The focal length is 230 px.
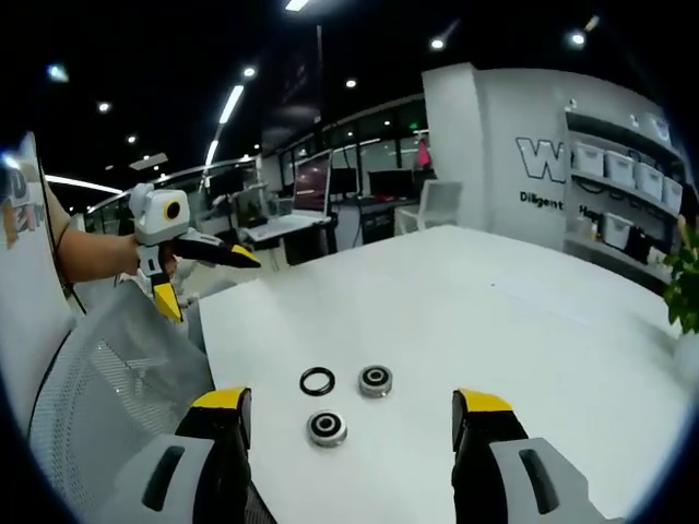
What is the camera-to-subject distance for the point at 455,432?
107 mm

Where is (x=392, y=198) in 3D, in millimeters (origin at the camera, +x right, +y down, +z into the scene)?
(436, -856, 2357)

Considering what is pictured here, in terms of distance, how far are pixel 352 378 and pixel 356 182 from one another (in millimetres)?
2753

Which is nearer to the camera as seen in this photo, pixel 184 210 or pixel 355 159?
pixel 184 210

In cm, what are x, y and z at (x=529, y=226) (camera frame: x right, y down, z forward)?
(89.6, -25.9, 89.8)

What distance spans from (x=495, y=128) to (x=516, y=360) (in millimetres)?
2389

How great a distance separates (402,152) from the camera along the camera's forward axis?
321.2 centimetres

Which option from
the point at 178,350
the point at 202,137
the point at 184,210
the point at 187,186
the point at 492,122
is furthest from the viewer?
the point at 187,186

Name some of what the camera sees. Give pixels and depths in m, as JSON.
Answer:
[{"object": "wheels", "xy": [326, 427], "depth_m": 0.198}]

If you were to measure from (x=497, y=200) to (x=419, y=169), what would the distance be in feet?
2.957

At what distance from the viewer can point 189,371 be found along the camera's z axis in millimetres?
269

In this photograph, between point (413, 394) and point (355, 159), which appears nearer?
point (413, 394)

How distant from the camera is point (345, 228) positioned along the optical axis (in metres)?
2.236

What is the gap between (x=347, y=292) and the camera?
516 millimetres

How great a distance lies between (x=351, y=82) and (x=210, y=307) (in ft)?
9.901

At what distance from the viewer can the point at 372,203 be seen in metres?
2.164

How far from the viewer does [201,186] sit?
145.96 inches

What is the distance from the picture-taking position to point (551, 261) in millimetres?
618
